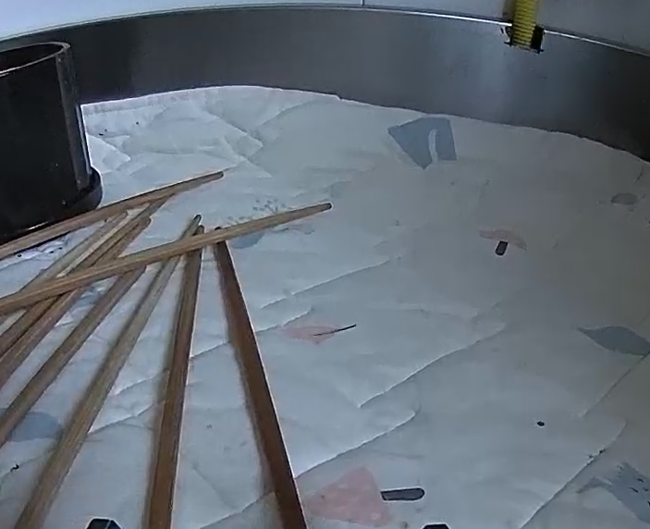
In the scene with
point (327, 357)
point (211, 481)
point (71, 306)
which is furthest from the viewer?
point (71, 306)

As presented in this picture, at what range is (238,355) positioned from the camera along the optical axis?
0.233 meters

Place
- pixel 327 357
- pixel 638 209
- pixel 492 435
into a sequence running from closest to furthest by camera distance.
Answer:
pixel 492 435 < pixel 327 357 < pixel 638 209

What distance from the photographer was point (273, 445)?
0.623 ft

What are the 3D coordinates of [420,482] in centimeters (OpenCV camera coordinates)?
(3.3, 7.2, 18.0)

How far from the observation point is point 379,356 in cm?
23.7

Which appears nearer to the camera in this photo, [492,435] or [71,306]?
[492,435]

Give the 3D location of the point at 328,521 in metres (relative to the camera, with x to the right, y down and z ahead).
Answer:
(0.002, 0.080, 0.166)

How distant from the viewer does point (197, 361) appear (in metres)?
0.230

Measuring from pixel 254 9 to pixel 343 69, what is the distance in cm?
7.7

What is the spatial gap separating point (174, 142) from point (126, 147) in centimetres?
4.1

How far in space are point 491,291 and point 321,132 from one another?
0.578 ft

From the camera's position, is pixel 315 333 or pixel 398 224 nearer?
pixel 315 333

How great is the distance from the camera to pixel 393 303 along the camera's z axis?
0.886 ft

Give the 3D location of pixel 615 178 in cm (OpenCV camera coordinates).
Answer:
(21.8, -7.3, 38.8)

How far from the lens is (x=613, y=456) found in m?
0.192

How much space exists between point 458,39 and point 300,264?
22.5cm

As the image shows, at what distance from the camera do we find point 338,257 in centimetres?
30.2

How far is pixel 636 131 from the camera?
1.406 feet

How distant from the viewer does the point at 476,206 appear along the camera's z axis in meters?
0.354

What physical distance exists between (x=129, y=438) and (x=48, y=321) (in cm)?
8.8

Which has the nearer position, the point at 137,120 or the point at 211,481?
the point at 211,481

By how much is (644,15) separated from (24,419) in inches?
20.71
